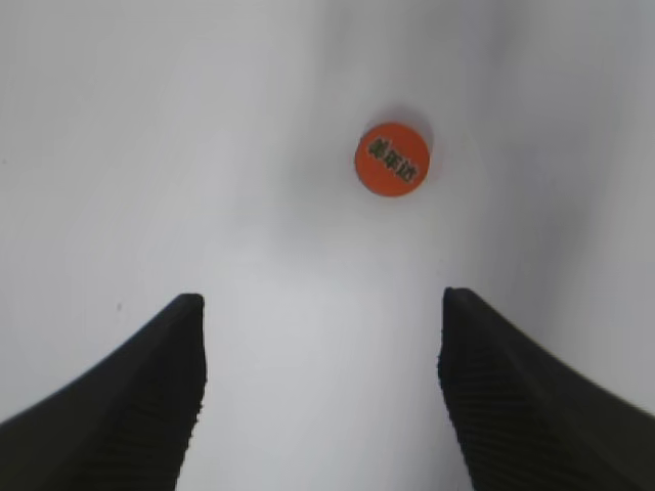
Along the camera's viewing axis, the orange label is 18 centimeters out.
